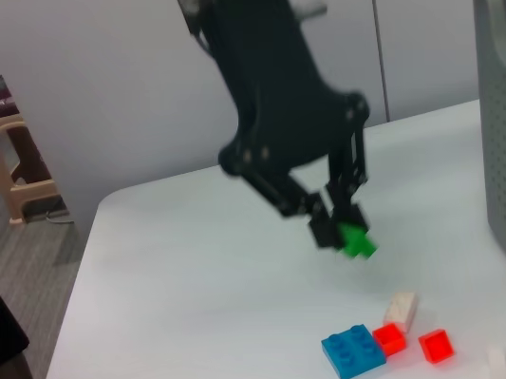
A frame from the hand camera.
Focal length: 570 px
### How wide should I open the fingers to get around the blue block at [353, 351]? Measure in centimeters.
roughly 3 cm

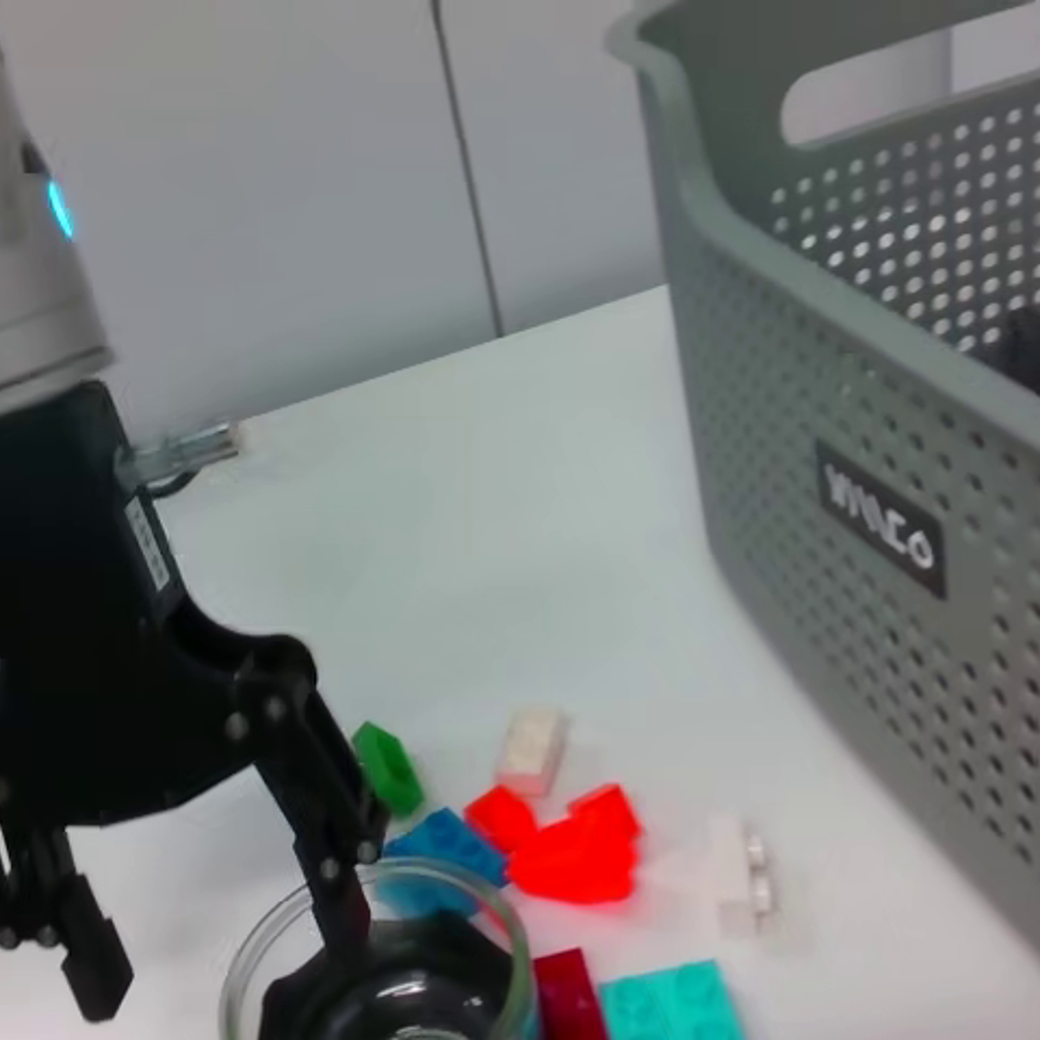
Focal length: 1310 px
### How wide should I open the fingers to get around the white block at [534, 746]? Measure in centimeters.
roughly 2 cm

